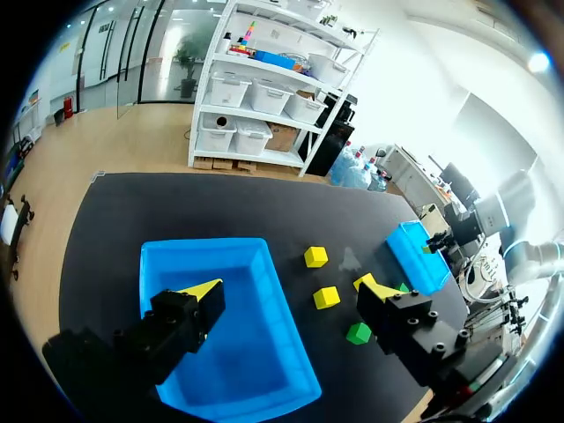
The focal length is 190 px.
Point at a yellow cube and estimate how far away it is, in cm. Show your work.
Location: (315, 255)
Edges: (305, 257), (327, 257)
Span in the image = 327 - 305 = 22 px
Real span ≈ 4.1 cm
Distance from the camera = focal length × real span / span in the image = 190 × 4.1 / 22 = 35.4 cm
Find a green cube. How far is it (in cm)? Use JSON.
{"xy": [359, 334], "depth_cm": 24.6}
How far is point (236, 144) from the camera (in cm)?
144.9
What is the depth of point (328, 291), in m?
0.283
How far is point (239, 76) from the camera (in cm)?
112.1
